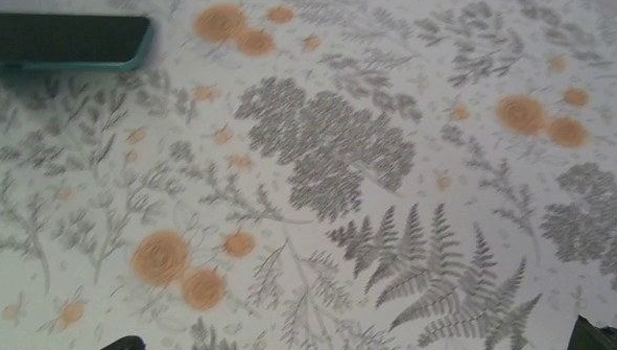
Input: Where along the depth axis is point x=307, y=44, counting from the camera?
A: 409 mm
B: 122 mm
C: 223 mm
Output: A
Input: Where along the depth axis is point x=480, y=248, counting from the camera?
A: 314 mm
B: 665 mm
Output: A
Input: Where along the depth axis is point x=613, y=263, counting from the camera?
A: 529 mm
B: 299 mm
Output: B
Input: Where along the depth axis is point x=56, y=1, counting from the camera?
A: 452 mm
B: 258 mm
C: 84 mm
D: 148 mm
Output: A
